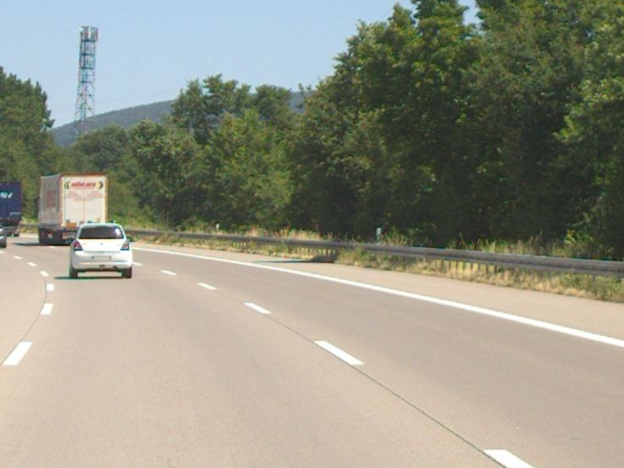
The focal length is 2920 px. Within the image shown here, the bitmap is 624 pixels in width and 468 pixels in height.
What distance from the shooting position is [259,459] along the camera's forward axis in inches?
739

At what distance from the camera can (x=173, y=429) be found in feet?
69.5

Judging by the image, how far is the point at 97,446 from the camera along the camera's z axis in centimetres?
1981

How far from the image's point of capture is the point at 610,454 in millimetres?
19382

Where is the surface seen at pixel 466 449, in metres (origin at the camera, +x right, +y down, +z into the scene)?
(1.04, 1.44, 19.71)

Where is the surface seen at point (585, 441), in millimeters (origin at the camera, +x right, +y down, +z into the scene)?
(1886, 1425, 20294)

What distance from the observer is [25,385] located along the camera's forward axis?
89.3ft

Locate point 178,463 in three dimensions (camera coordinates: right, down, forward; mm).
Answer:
(-839, 1433, 18408)

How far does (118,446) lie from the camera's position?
780 inches

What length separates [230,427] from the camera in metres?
21.7

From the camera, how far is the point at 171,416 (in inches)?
899

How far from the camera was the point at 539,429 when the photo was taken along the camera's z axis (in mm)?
21323
